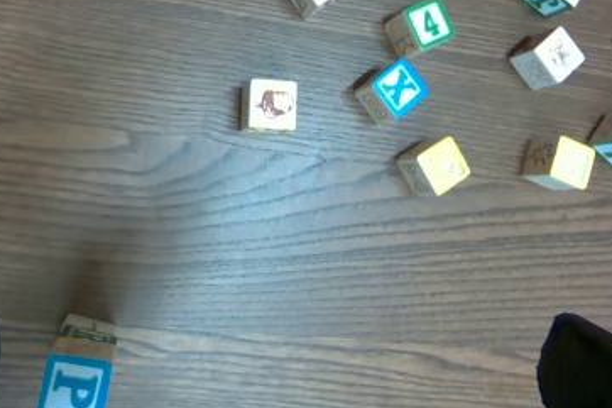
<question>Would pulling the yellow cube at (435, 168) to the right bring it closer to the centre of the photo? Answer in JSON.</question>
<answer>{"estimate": "no"}</answer>
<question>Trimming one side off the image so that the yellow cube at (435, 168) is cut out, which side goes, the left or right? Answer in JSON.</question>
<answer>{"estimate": "right"}</answer>
